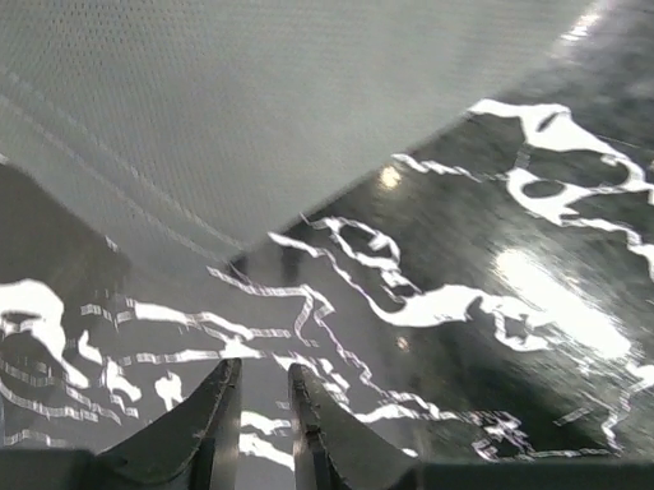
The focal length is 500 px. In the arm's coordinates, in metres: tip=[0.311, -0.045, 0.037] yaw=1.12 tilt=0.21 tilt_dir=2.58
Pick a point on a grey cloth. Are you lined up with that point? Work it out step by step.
Grey cloth: pixel (186, 124)
Going straight down, the gripper lands at: (265, 321)
Offset right in the image ≈ -0.020 m
Offset up in the image ≈ 0.067 m
Image right, in the arm's axes = (cos(yaw), sin(yaw)) = (cos(1.12), sin(1.12)) = (0.436, 0.900)
Image up, in the arm's axes = (-sin(yaw), cos(yaw)) = (-0.900, 0.436)
Move = offset right × image right + offset up × image up = -0.020 × (0.436, 0.900) + 0.067 × (-0.900, 0.436) = (-0.069, 0.011) m
Goal = tip + move = (0.311, -0.045) + (-0.069, 0.011) = (0.242, -0.034) m
Length of the move = √((-0.069)² + 0.011²) = 0.070 m
Lined up (within 0.02 m)? 0.070 ≥ 0.02, so no
